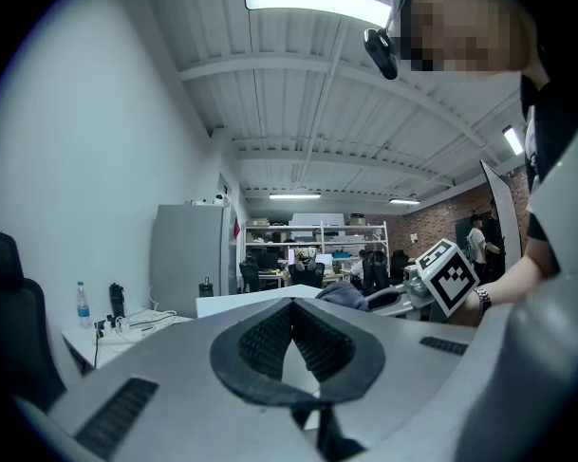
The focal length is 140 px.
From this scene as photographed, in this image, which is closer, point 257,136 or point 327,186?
point 257,136

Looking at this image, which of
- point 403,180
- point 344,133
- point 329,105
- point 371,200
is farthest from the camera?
point 371,200

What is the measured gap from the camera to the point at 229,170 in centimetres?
190.5

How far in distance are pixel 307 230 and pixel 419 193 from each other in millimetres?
3786

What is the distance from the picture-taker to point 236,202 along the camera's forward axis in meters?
2.351

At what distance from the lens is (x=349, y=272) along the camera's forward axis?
2.944m

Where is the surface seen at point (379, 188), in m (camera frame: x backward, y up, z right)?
(-3.517, 1.189, 2.517)

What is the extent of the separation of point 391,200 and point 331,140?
8.621ft

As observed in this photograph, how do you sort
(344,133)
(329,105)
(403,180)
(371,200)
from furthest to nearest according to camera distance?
(371,200), (403,180), (344,133), (329,105)

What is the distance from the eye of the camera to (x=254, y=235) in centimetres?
367.6

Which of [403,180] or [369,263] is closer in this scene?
[369,263]

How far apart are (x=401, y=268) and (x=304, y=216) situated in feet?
9.728

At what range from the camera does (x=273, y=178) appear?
324.8 centimetres

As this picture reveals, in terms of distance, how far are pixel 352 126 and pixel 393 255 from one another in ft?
10.189

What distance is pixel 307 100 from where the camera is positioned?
1.344 m

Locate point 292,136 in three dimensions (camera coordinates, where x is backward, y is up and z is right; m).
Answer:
(-1.963, 1.464, 0.057)

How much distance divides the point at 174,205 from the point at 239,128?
1605mm

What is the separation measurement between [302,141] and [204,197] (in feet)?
5.569

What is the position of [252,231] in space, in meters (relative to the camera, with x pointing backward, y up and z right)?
(-3.679, -0.025, -0.943)

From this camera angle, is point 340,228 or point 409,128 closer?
point 409,128

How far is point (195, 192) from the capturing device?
144.6cm

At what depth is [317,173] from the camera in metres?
3.010

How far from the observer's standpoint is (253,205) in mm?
3976
